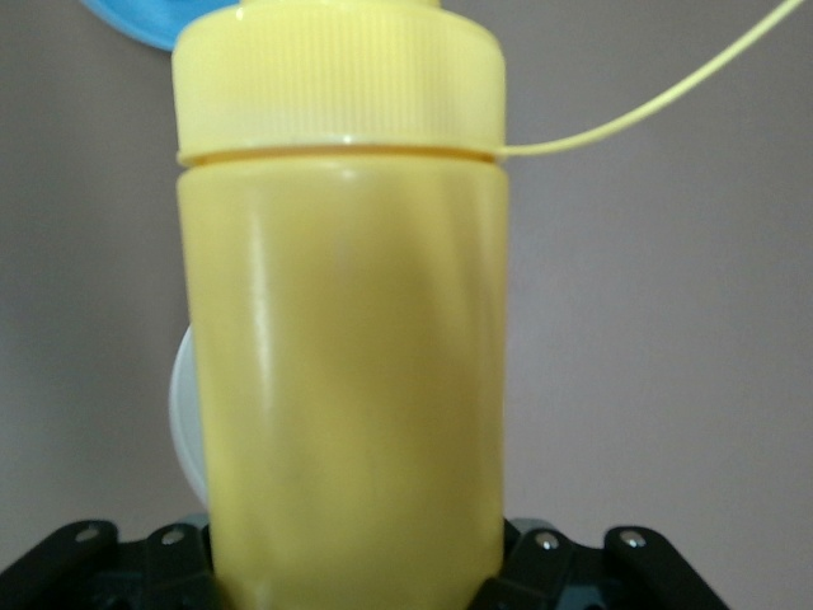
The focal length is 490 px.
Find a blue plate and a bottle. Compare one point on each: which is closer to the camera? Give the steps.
Blue plate: at (154, 22), depth ≈ 28.0 cm
Bottle: at (343, 189), depth ≈ 6.4 cm
Compare the depths: 6.4 < 28.0
Answer: bottle
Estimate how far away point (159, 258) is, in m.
0.310
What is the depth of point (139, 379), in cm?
31.9
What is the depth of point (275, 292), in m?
0.067
